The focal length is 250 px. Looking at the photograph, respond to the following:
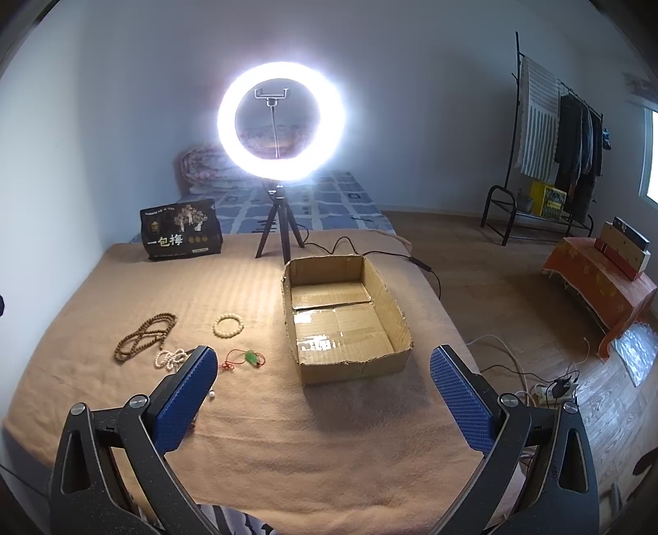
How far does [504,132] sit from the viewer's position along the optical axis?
147.0 centimetres

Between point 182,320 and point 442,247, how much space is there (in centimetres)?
143.6

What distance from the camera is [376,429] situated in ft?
0.926

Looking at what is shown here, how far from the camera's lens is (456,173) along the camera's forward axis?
5.637ft

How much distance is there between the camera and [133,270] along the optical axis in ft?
1.896

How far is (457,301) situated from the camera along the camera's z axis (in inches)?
39.73

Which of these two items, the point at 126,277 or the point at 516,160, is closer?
the point at 126,277

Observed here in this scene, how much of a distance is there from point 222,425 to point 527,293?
4.773 ft

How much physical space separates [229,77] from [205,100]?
0.233 metres

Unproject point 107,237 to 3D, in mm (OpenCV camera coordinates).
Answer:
(-764, -129, 646)

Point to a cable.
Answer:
(419, 263)

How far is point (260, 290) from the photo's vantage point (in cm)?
53.0

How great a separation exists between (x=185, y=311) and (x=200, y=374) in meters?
0.441

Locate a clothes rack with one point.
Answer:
[551,136]

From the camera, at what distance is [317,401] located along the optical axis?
0.321 metres

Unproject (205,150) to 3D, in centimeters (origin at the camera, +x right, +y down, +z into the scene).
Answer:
(-60.7, -63.3, 108.9)

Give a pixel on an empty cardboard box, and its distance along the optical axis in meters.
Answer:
[345,312], 0.468 meters

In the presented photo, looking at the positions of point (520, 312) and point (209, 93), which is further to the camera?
point (209, 93)

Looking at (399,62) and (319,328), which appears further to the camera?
(399,62)

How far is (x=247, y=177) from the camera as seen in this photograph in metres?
1.218
